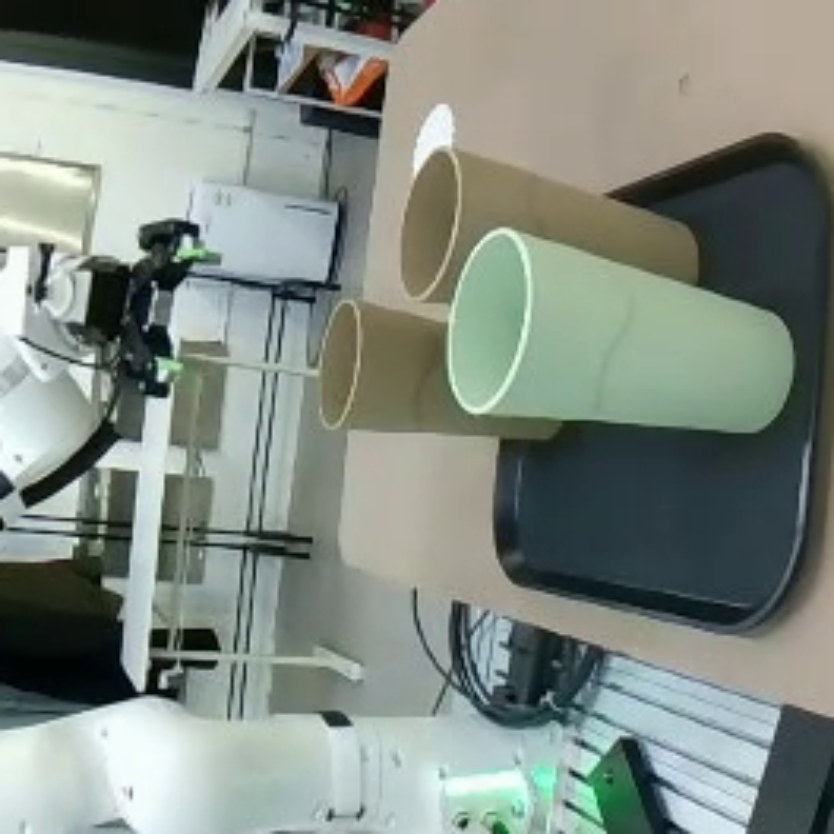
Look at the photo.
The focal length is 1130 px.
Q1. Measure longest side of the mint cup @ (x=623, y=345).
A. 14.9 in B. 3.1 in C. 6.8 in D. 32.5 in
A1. C.

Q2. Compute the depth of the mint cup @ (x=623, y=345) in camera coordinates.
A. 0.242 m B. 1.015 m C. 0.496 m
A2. C.

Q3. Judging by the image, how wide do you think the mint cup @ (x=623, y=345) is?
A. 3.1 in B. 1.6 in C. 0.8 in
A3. A.

